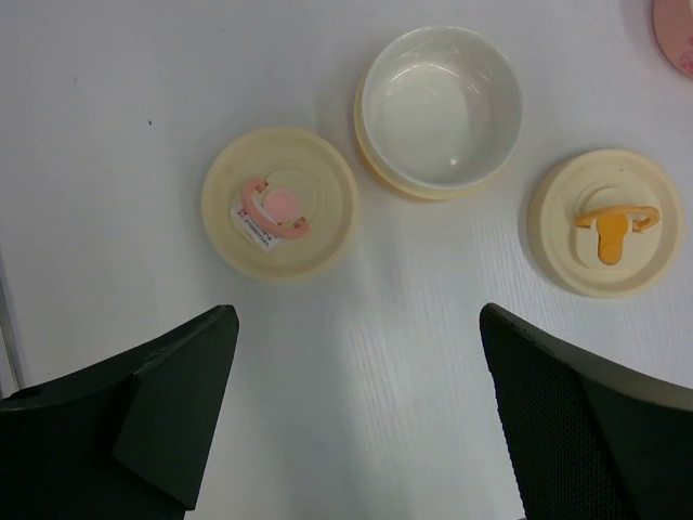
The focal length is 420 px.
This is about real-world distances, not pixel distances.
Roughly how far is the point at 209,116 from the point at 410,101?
0.153 metres

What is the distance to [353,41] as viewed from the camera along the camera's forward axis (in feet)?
1.064

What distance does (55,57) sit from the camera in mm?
313

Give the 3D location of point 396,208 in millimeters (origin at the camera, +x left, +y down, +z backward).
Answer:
(-35, -40, -328)

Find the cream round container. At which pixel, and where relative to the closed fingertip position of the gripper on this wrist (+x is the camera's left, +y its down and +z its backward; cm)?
(443,108), offset (-6.8, -13.4, -17.0)

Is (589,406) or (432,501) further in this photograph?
(432,501)

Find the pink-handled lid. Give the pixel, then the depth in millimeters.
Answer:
(279, 202), 306 millimeters

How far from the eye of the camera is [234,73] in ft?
1.049

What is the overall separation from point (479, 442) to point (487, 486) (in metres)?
0.037

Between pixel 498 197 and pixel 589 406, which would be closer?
pixel 589 406

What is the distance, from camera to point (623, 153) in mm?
320

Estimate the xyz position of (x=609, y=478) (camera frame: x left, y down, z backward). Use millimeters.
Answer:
(-44, 38, -72)

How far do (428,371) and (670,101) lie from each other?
292 mm

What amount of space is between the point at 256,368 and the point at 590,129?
324mm

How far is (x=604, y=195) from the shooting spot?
0.322 meters

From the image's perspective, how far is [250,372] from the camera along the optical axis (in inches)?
12.75

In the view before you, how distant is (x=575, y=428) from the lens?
0.084m

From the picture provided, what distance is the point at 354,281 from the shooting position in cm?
32.7

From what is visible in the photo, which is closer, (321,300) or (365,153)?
(365,153)

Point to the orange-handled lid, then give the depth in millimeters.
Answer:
(605,222), 317 millimeters
